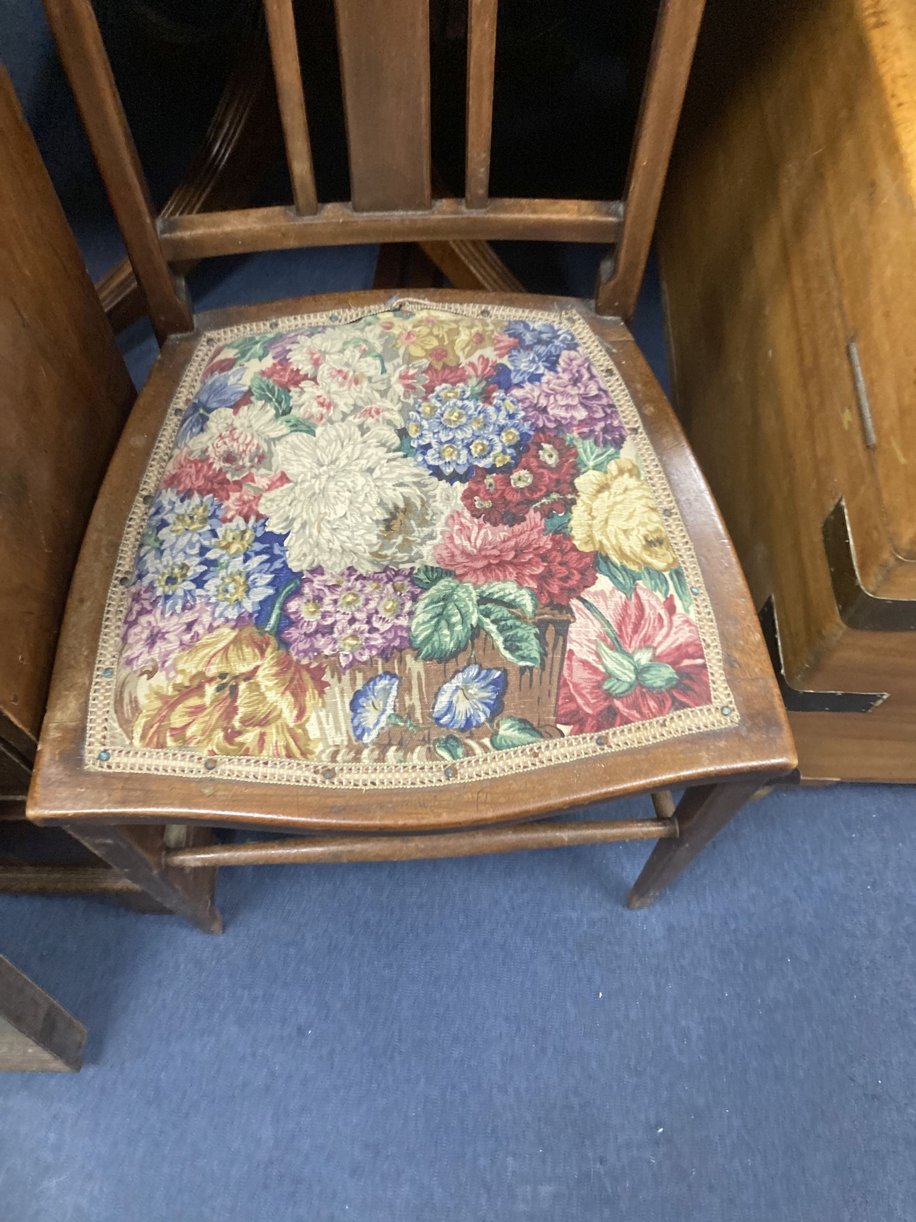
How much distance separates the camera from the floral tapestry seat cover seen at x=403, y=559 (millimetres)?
Somewhere near 715 mm.
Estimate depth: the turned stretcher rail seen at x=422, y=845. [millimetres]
About 774 mm.
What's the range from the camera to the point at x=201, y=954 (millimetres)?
Approximately 940 mm.
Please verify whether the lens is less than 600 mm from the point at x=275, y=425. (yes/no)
no
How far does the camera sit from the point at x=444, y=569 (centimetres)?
71.1 cm, roughly.
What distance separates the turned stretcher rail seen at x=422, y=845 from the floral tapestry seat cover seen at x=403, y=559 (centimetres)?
Best guess: 18.5 cm.
